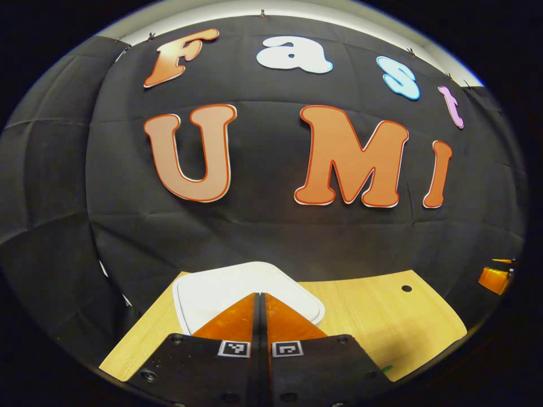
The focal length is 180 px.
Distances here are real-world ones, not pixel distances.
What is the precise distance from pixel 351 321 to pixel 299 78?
0.865 metres

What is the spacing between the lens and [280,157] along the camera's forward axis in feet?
1.564

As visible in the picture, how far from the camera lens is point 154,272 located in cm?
59.0

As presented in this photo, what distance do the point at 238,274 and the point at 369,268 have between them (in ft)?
1.804

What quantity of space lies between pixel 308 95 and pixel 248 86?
17.2 centimetres

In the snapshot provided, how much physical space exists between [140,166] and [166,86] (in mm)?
325

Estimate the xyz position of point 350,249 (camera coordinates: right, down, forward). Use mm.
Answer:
(277, 181, 573)

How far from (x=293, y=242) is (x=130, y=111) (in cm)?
76.9

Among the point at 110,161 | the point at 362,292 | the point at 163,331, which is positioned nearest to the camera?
the point at 163,331

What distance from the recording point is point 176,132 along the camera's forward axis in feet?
1.463

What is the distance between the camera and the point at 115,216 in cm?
48.0

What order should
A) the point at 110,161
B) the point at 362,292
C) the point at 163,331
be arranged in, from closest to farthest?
the point at 163,331, the point at 110,161, the point at 362,292

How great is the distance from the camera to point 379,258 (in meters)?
0.590

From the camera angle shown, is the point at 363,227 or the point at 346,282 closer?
the point at 363,227

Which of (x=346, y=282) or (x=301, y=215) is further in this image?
(x=346, y=282)

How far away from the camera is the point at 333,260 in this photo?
0.587 metres

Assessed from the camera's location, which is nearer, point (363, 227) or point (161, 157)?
point (161, 157)

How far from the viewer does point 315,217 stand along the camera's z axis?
53.4cm

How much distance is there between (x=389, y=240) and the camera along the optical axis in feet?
1.855

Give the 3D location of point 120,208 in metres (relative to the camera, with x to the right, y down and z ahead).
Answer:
(-0.536, 0.016, 0.482)

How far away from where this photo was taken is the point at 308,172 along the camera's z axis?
48.8 cm

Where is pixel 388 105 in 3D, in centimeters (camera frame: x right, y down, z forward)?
(39.0, -36.6, 41.6)

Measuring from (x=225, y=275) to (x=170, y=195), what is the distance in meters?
0.370
